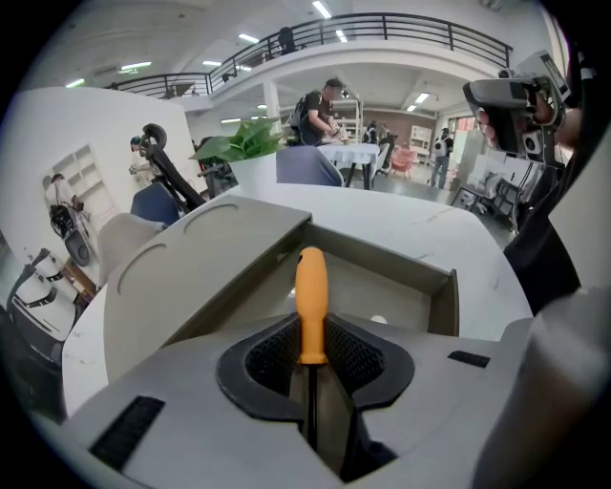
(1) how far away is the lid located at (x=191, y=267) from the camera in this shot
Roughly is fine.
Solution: It's about 11 centimetres away.
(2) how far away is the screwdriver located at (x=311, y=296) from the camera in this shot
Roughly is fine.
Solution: It's about 9 centimetres away.
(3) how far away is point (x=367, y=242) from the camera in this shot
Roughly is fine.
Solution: It's about 13 centimetres away.
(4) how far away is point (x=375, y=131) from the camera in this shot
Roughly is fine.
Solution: It's about 355 centimetres away.
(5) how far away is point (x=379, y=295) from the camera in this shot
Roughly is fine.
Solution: It's about 12 centimetres away.
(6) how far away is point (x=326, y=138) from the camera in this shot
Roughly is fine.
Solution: It's about 161 centimetres away.
